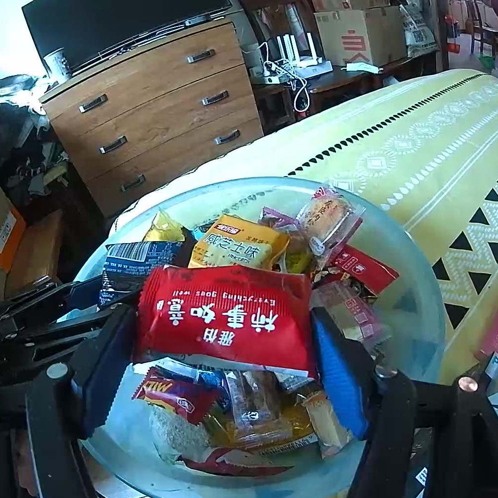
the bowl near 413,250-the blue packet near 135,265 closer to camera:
the blue packet
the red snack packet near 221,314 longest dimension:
2.5 in
